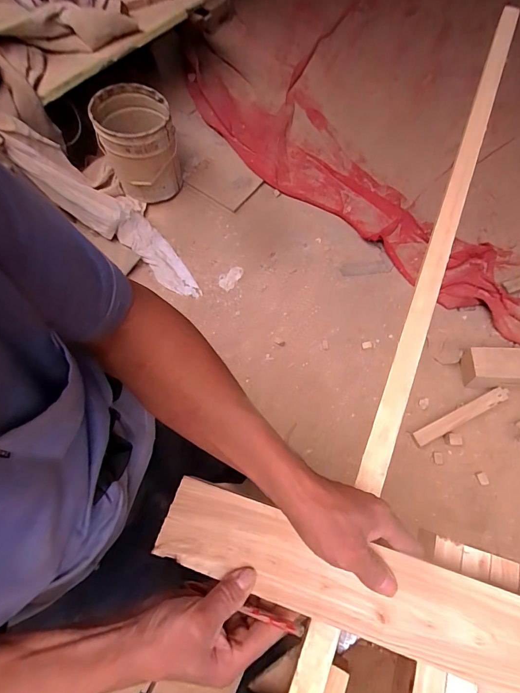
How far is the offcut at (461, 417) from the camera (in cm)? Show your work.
Edge pixels: (414, 442), (508, 390)
Actual span ≈ 38.1 cm
Apparent span = √((508 - 414)² + (442 - 390)²) = 107 px
Focal length ≈ 360 px
Depth = focal length · actual span / apparent span = 360 · 38.1 / 107 = 128.2 cm
